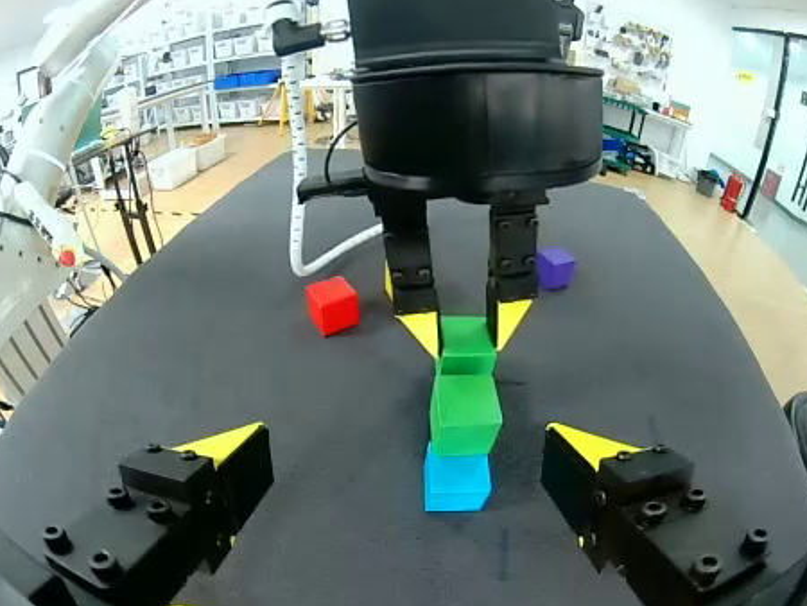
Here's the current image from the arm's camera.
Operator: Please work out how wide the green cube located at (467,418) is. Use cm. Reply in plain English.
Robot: The green cube located at (467,418) has a width of 3.2 cm.
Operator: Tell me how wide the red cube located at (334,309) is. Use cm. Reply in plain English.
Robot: For the red cube located at (334,309), the width is 3.6 cm.
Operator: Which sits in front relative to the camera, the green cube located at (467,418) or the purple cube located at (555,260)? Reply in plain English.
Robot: Of the purple cube located at (555,260) and the green cube located at (467,418), the one nearer the lens is the green cube.
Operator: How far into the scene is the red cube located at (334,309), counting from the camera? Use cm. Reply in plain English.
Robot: The red cube located at (334,309) has a depth from the camera of 27.5 cm.
